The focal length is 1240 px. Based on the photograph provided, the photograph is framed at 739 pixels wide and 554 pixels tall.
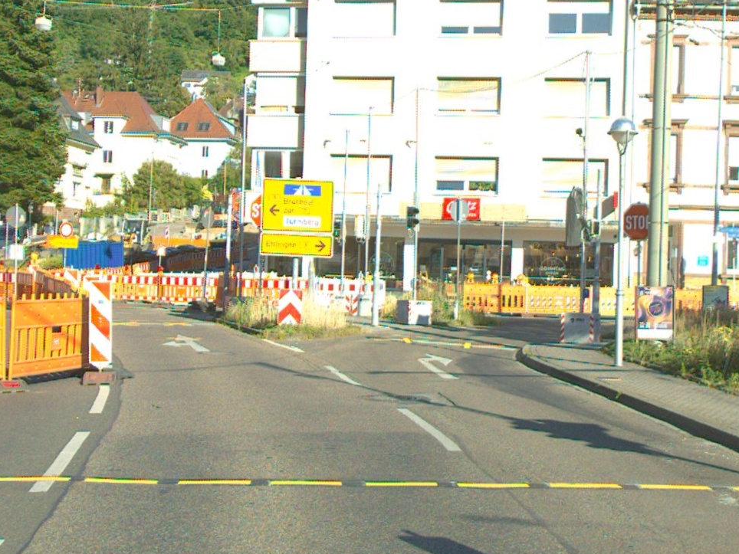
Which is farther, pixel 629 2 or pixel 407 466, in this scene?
pixel 629 2

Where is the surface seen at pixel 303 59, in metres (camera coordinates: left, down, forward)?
(2.69, -8.47, 50.40)

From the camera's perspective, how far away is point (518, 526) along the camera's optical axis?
294 inches

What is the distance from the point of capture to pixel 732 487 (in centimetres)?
913

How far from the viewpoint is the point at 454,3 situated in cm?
4917

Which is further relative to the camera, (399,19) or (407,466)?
(399,19)

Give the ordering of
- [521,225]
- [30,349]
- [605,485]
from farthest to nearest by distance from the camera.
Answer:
1. [521,225]
2. [30,349]
3. [605,485]

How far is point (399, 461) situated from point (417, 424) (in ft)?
7.45

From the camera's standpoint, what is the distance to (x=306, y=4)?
50.5 metres

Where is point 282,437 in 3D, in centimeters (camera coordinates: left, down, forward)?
(77, 135, 1097)

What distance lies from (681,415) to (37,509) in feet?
25.2

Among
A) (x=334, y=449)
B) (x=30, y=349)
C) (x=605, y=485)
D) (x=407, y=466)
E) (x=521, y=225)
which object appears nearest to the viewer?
(x=605, y=485)

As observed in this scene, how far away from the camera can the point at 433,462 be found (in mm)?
9936

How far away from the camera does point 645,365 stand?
63.6 ft

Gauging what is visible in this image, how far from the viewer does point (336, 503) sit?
26.6ft

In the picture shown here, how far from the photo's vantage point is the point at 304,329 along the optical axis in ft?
86.8

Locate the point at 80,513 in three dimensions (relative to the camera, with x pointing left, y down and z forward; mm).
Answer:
(1797, 1395, 7654)

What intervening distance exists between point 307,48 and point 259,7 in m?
2.80

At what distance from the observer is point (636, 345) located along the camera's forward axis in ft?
70.6

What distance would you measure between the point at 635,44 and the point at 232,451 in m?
40.6

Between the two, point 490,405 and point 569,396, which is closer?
point 490,405

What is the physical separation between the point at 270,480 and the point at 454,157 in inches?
1608

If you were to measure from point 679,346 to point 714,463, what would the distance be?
413 inches
